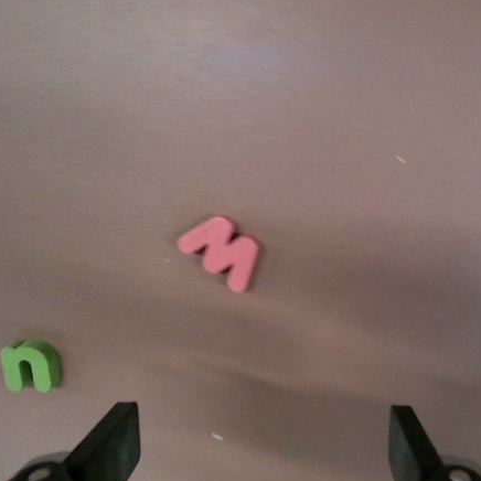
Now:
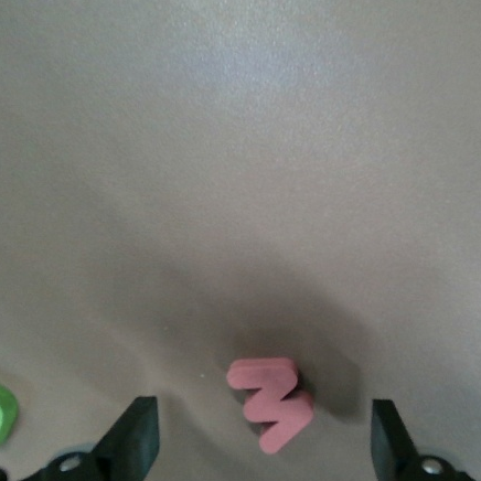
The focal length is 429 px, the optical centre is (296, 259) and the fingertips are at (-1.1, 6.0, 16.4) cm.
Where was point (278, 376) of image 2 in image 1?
[216, 229]
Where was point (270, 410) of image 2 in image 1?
[223, 257]
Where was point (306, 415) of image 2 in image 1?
[252, 248]
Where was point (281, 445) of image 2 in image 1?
[246, 281]
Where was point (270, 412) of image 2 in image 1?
[223, 258]
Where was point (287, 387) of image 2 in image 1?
[226, 234]
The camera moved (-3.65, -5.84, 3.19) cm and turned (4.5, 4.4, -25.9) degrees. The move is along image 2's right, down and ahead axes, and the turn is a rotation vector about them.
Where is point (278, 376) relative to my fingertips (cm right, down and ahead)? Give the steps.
In image 1: (216, 229)
Lens distortion: small
Corrected for the turn = (216, 229) rotated by (-4.5, -4.4, 25.9) degrees = (197, 222)
Shift in y = 222 - 376 = -154 px
Pixels from centre = 222 - 259 = -37 px
Depth = (focal length × move down - pixels from centre × move ahead) / shift = (429 × (-5.84) - (-37) × 3.19) / (-154) = (-2505.36 - (-118.03)) / (-154) = -2387.33 / (-154) = 15.5 cm
Right of the camera = (x - centre x) × depth / focal length = (278 - 296) × 15.5 / 429 = -0.7 cm
Down from the camera = (y - centre y) × depth / focal length = (376 - 259) × 15.5 / 429 = 4.2 cm
Offset = (right, down, depth) - fingertips = (-0.7, 4.2, 15.5) - (-1.1, 6.0, 16.4) = (0.4, -1.8, -0.9) cm
Between the fingers? no
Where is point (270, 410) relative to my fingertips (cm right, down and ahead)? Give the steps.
In image 1: (223, 257)
Lens distortion: small
Corrected for the turn = (223, 257) rotated by (-4.5, -4.4, 25.9) degrees = (191, 250)
Shift in y = 250 - 410 = -160 px
Pixels from centre = 250 - 259 = -9 px
Depth = (focal length × move down - pixels from centre × move ahead) / shift = (429 × (-5.84) - (-9) × 3.19) / (-160) = (-2505.36 - (-28.71)) / (-160) = -2476.65 / (-160) = 15.5 cm
Right of the camera = (x - centre x) × depth / focal length = (270 - 296) × 15.5 / 429 = -0.9 cm
Down from the camera = (y - centre y) × depth / focal length = (410 - 259) × 15.5 / 429 = 5.5 cm
Offset = (right, down, depth) - fingertips = (-0.9, 5.5, 15.5) - (-1.1, 6.0, 16.4) = (0.2, -0.5, -0.9) cm
Between the fingers? yes
